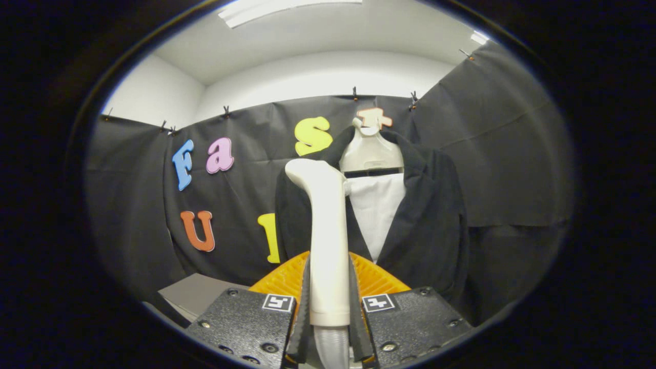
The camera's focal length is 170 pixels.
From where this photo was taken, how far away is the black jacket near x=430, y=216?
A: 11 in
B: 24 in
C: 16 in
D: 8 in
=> A
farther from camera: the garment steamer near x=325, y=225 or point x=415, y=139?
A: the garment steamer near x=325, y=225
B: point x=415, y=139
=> B
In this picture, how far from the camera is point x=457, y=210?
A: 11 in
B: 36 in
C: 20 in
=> A
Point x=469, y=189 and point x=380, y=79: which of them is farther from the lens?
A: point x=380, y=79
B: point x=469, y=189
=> A
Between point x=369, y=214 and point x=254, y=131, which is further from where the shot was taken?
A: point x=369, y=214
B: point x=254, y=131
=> B
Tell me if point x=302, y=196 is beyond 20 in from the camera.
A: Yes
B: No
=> B
